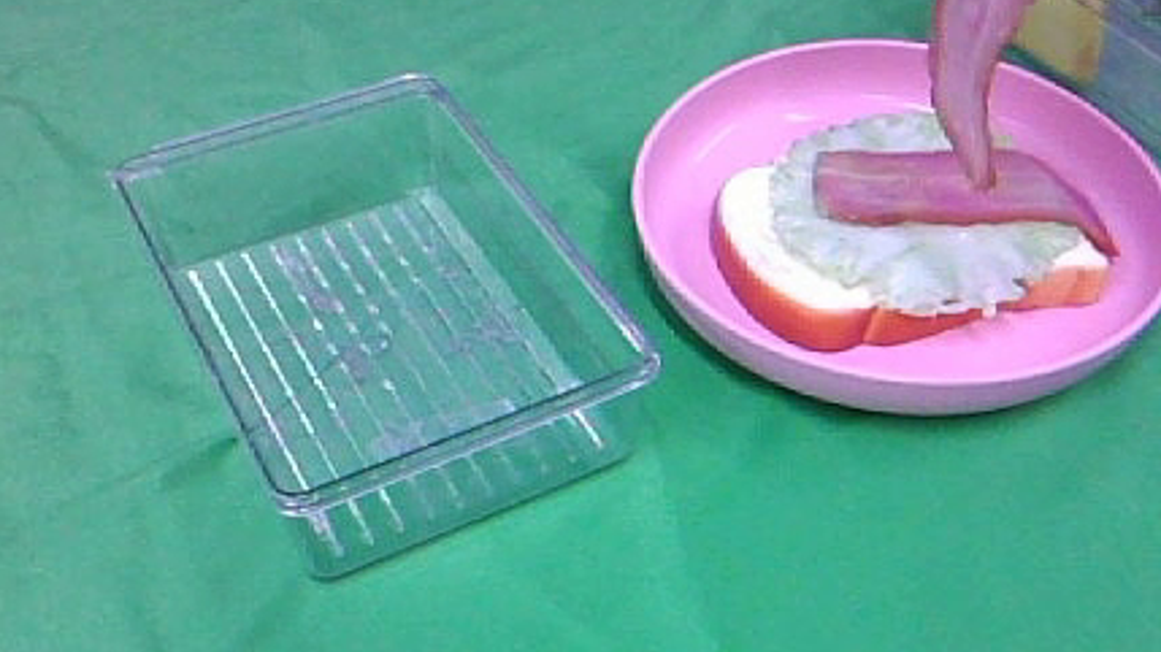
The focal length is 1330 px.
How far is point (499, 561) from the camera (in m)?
0.444
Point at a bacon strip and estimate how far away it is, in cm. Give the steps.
Location: (875, 188)
Edges: (812, 172), (1091, 205)
Size in pixels = sqrt((1091 - 812)^2 + (205 - 172)^2) = 281 px
Real size ≈ 11.1 cm
Distance = focal length * real size / size in pixels = 1330 * 11.1 / 281 = 52.5 cm
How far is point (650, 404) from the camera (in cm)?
49.2
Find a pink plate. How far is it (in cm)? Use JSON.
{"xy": [737, 120], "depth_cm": 57.9}
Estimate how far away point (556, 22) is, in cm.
65.9
